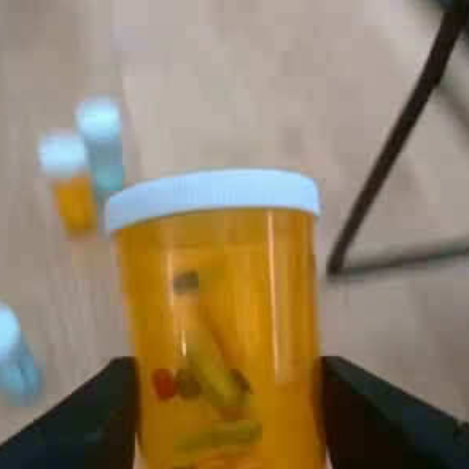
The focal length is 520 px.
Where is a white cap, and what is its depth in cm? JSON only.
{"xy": [231, 188], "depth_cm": 8.8}
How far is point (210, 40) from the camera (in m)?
0.45
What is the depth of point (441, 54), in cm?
18.8
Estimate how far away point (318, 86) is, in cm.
41.3
